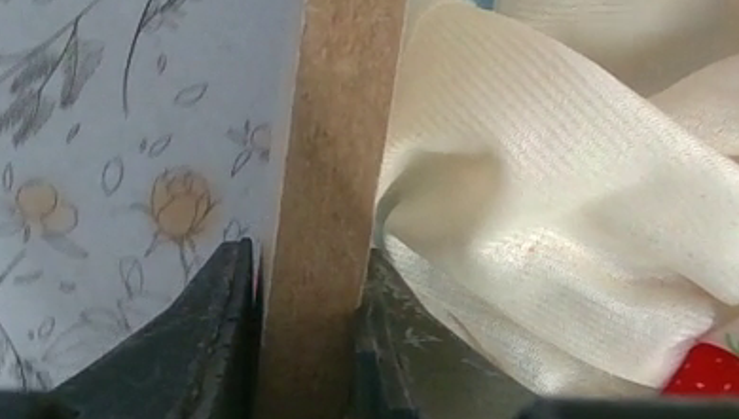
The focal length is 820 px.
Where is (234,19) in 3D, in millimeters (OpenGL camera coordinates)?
(-36, 50, -211)

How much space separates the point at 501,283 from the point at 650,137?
0.052 meters

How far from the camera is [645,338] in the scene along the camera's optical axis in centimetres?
22.5

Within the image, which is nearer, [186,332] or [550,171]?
[186,332]

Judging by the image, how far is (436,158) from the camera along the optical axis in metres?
0.207

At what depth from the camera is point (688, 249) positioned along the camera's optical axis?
0.214 m

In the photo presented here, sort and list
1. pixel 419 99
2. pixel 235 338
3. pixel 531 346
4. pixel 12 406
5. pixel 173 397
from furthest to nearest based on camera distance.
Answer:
pixel 531 346, pixel 419 99, pixel 235 338, pixel 173 397, pixel 12 406

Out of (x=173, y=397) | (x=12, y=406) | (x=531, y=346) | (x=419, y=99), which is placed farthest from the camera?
(x=531, y=346)

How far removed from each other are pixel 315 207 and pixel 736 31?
0.574 feet

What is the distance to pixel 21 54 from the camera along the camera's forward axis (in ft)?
0.665

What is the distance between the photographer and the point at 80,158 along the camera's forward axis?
21.4 centimetres

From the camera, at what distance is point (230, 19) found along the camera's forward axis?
0.691 feet

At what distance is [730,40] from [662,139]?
0.058m

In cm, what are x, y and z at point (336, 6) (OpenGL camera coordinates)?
(-0.4, 2.6, -10.3)

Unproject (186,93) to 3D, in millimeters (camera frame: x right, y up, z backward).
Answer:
(-49, 31, -214)

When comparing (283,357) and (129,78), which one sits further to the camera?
(129,78)

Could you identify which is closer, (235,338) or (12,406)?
(12,406)

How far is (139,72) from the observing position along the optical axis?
21.0cm

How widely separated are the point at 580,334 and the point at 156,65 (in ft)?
0.439

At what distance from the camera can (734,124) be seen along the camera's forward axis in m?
0.224

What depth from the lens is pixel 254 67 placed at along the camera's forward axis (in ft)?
0.707

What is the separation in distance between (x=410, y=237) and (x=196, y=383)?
0.135 metres

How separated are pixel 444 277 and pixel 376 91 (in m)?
0.117
